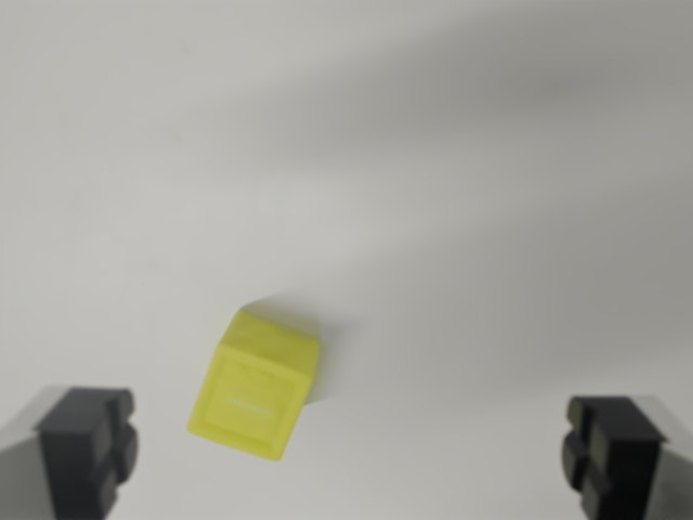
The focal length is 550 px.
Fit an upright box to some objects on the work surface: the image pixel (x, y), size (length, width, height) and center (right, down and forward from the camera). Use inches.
1. yellow cube: [260, 377]; [2.1, 2.1, 2.4]; [-2.0, 2.7, 12.5] in

